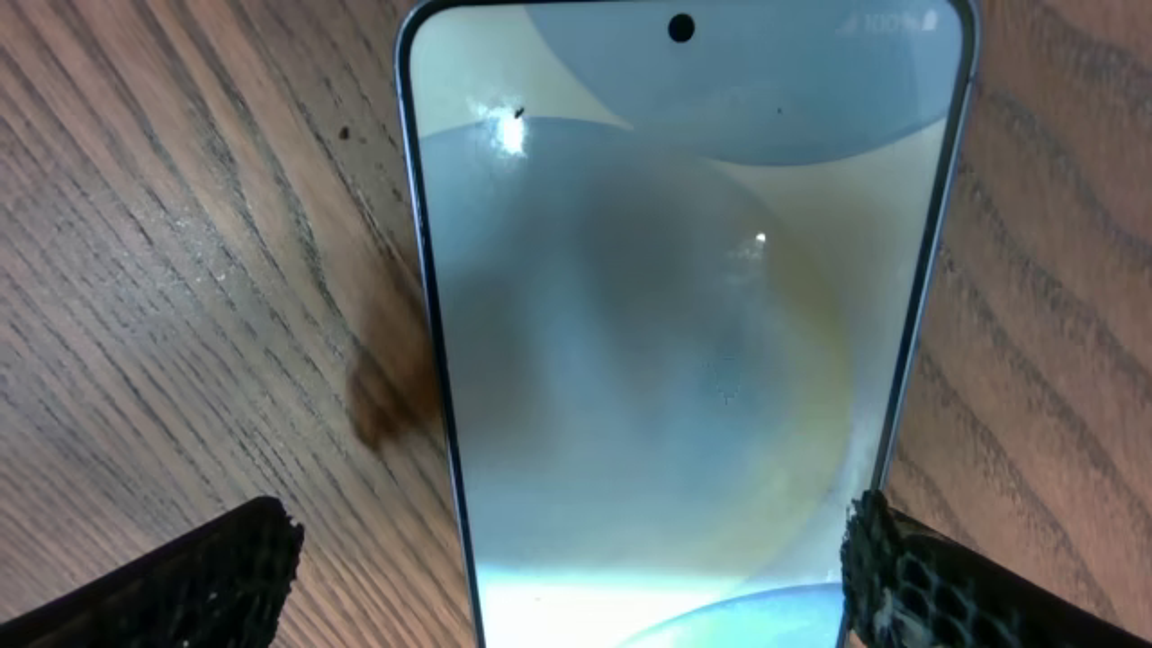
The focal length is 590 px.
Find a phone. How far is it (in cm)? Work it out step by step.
Position in the image: (684, 324)
Endpoints: (432, 323), (918, 323)
Apparent size = 918 - 432 = 486 px
Actual size ≈ 7.6 cm
Distance from the camera = focal length * actual size / apparent size = 590 * 7.6 / 486 = 9.2 cm
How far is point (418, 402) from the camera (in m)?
0.11
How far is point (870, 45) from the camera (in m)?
0.07
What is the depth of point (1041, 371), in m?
0.10
